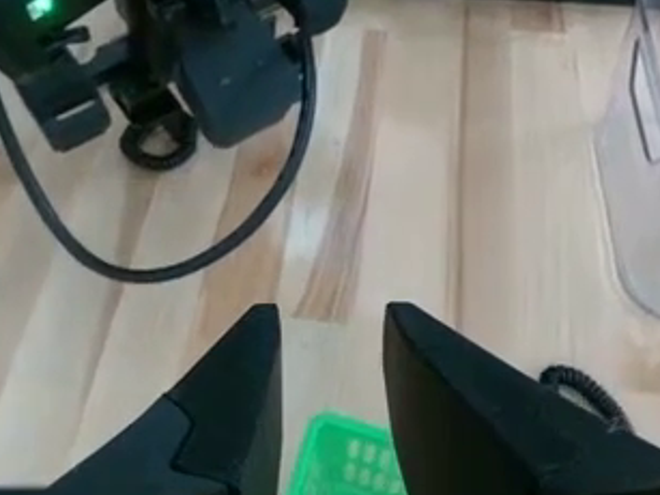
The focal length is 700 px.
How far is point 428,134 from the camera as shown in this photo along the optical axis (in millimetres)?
456

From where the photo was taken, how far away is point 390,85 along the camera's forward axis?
480 mm

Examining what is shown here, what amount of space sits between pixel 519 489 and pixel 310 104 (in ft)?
0.975

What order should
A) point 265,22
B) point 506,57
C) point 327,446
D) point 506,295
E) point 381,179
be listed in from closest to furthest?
point 327,446 → point 265,22 → point 506,295 → point 381,179 → point 506,57

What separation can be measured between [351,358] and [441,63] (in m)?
0.230

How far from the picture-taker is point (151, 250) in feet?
1.329

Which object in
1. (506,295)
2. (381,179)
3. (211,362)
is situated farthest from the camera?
(381,179)

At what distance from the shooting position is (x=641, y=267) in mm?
402

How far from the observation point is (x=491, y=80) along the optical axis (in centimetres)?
48.3

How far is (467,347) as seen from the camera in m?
0.092

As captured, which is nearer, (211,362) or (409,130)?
(211,362)

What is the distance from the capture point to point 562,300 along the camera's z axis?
0.392 m

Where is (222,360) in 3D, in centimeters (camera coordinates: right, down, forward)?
(-1.3, 1.3, 8.3)

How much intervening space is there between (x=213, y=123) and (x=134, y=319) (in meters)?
0.122

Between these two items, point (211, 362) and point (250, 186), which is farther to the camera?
point (250, 186)

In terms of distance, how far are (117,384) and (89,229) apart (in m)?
0.102

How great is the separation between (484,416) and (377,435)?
0.227m

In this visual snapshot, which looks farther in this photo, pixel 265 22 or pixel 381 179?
pixel 381 179

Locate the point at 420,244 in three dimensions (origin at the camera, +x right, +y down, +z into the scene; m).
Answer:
(0.051, -0.002, 0.411)

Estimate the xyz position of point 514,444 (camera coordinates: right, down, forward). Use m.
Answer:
(0.017, 0.018, 0.067)

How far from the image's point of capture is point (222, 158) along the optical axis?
0.443 metres

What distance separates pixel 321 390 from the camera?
363 mm

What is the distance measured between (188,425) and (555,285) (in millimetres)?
359
